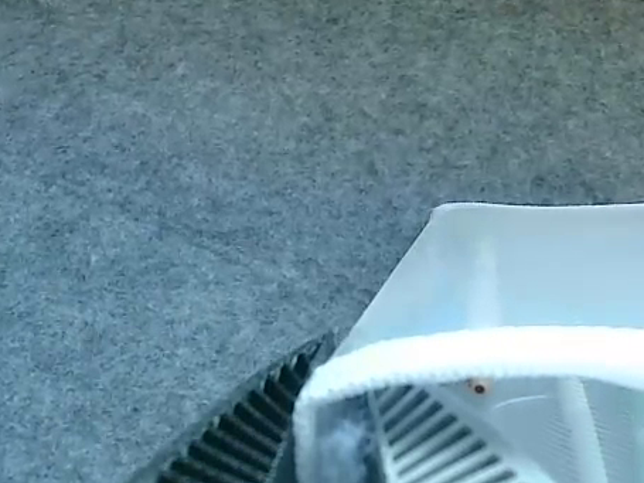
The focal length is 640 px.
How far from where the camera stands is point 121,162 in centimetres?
31.8

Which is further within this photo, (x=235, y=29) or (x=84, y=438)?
(x=235, y=29)

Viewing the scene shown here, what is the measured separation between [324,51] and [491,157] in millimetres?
106

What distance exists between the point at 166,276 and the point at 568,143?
0.682 ft

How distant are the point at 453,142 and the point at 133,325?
0.176 m

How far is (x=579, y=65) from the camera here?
0.340m

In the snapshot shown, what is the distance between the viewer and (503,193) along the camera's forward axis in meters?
0.311

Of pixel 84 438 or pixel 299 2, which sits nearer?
pixel 84 438

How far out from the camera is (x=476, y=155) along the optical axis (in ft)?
1.047

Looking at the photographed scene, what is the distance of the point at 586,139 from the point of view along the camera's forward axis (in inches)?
12.66

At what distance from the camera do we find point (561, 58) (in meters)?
0.342

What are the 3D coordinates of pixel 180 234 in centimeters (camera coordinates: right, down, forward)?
(-6.6, -0.3, 30.2)

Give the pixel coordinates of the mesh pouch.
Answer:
[612,272]

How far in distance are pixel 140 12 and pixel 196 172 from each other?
105mm

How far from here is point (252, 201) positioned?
1.015 ft

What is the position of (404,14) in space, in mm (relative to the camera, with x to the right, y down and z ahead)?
(45, -125, 355)

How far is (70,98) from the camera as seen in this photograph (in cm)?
33.2
